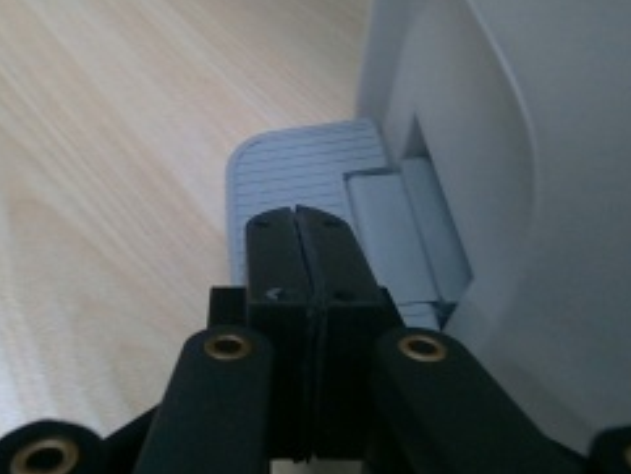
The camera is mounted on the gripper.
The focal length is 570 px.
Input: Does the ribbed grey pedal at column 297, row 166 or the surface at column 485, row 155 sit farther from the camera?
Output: ribbed grey pedal at column 297, row 166
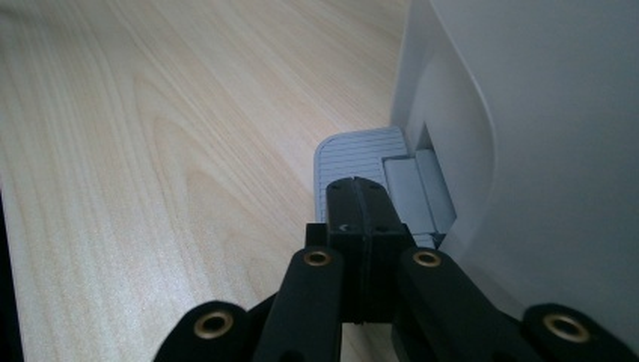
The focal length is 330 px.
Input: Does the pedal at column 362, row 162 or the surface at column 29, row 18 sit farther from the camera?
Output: surface at column 29, row 18
